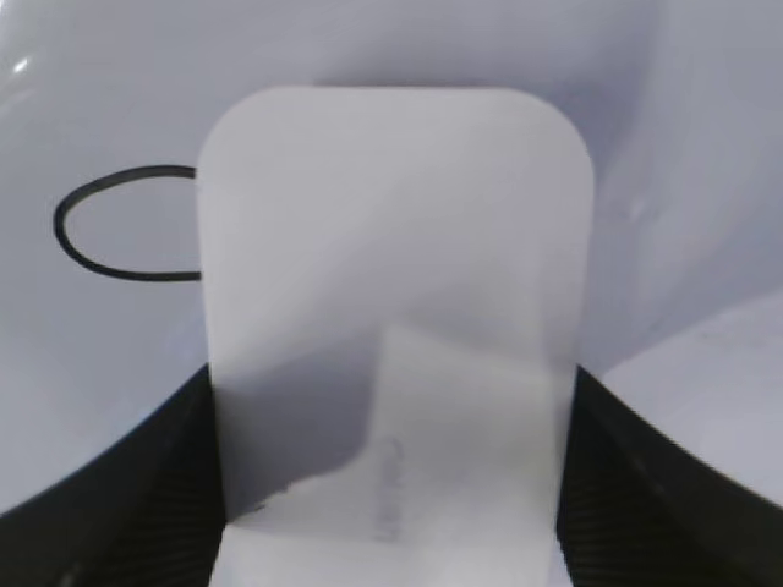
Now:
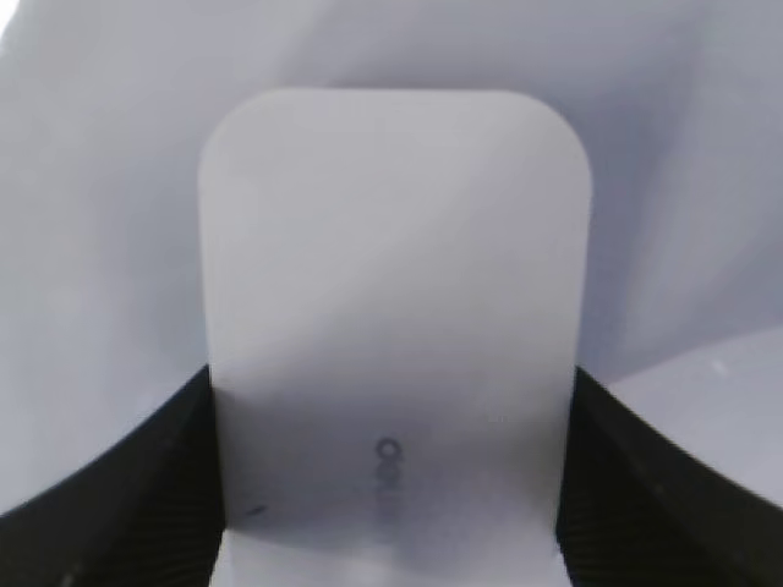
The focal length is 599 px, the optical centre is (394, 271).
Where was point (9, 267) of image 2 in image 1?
out of view
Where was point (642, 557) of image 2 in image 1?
on the gripper
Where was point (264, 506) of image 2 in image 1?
moved
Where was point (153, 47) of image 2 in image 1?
out of view
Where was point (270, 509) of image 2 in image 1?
moved
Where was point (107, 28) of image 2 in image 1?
out of view
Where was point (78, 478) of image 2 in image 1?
on the gripper
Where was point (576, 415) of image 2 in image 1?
on the gripper
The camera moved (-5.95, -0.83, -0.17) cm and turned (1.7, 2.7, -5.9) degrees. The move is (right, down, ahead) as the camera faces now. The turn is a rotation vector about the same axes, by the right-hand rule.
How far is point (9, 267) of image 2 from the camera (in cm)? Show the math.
Same point in image 1: out of view, so can't triangulate
Depth by eye ≈ 14.0 cm
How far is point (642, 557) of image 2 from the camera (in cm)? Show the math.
Same point in image 1: it moves with the camera, so can't triangulate
Depth by eye ≈ 7.4 cm
